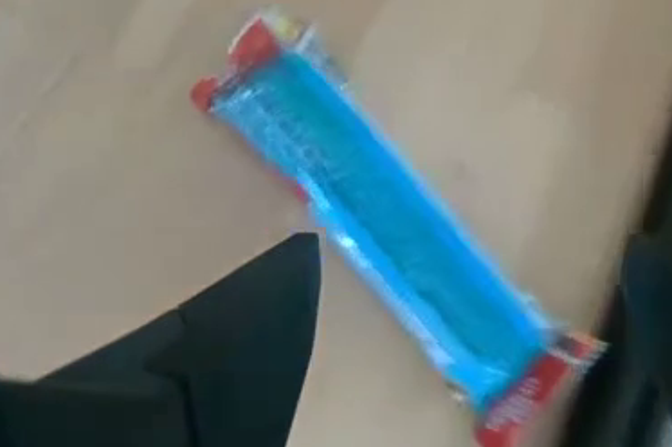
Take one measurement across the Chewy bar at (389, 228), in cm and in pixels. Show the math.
True size ≈ 13.5 cm
Edge pixels: (230, 53), (546, 401)
Size in pixels = √((546 − 230)² + (401 − 53)²) = 470 px
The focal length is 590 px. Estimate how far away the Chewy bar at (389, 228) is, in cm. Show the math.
Depth = focal length × true size ÷ size in pixels = 590 × 13.5 ÷ 470 = 16.9 cm
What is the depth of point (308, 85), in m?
0.154
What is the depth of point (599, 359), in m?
0.177
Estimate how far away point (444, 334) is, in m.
0.159
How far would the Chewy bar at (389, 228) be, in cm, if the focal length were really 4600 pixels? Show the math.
Depth = focal length × true size ÷ size in pixels = 4600 × 13.5 ÷ 470 = 132.1 cm
